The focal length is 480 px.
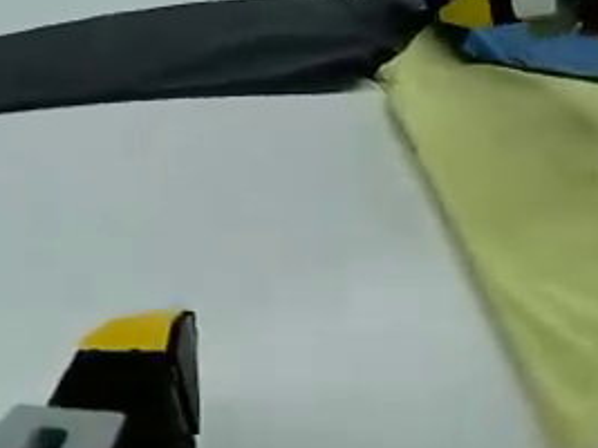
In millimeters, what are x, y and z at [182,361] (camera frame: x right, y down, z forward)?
(-26, 30, 98)

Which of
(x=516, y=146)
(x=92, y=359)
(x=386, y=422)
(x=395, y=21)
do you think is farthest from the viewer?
(x=395, y=21)

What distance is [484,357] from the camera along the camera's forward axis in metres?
0.17

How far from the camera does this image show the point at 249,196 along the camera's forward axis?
0.710 feet

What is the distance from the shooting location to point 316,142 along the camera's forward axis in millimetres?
246

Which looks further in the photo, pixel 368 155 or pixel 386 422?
pixel 368 155

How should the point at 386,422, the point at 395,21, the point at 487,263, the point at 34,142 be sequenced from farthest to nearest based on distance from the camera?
the point at 395,21
the point at 34,142
the point at 487,263
the point at 386,422

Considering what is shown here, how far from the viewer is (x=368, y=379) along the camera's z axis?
0.16 meters

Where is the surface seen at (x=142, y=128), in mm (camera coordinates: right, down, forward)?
(-85, -45, 238)

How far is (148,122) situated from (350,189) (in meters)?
0.11

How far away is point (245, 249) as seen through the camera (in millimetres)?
197

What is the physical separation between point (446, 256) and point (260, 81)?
0.15 metres

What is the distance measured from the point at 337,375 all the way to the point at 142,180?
12.2cm

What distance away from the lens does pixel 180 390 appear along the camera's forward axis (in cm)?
9.1

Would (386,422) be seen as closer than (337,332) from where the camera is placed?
Yes

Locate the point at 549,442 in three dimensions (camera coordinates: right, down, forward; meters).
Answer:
(0.083, 0.087, 0.145)

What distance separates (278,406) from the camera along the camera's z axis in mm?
156

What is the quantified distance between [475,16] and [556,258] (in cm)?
14.5

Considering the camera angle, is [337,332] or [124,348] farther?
[337,332]

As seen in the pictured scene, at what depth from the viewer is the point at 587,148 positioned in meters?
0.26

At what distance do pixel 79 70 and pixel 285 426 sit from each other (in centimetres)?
23.0

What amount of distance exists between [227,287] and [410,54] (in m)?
0.22

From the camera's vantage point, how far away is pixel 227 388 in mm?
158
